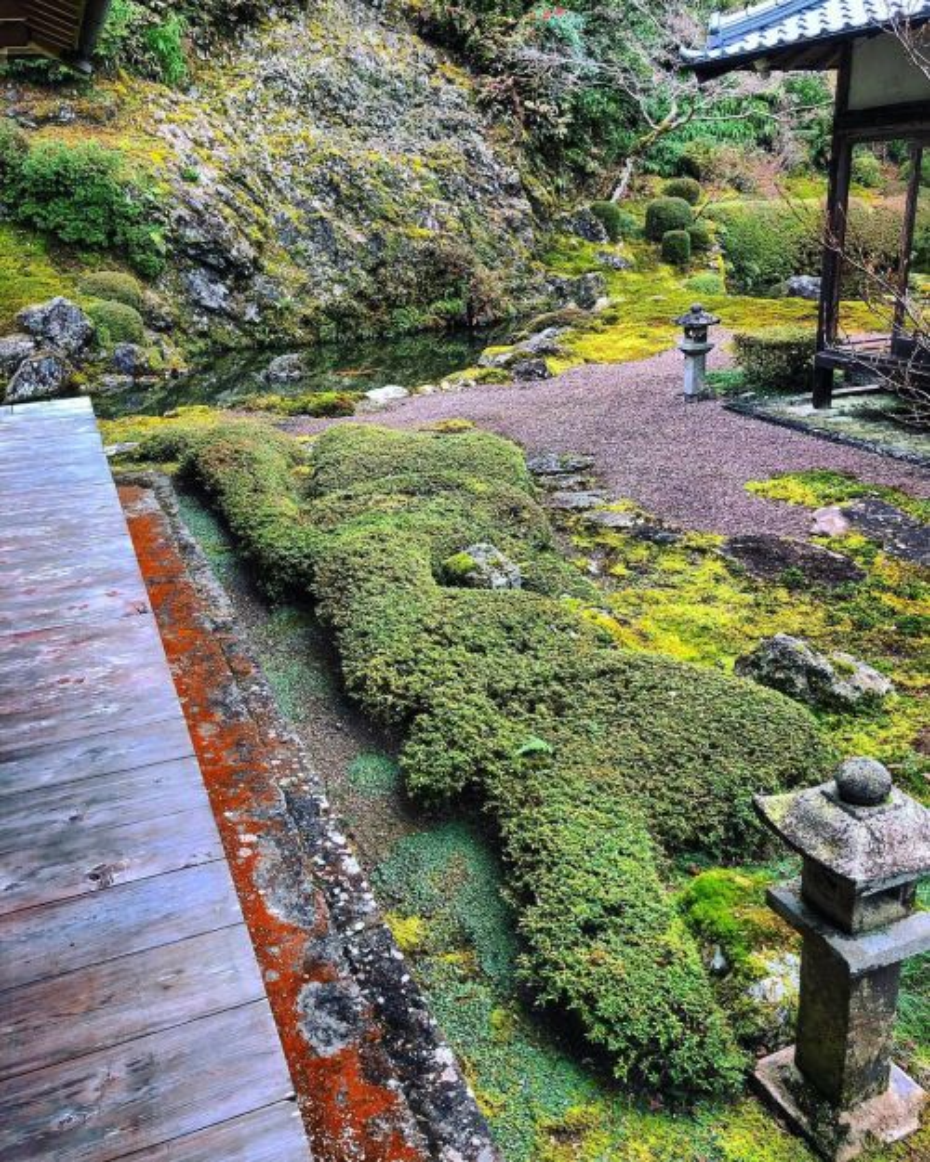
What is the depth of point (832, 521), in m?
7.043
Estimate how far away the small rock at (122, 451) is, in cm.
960.2
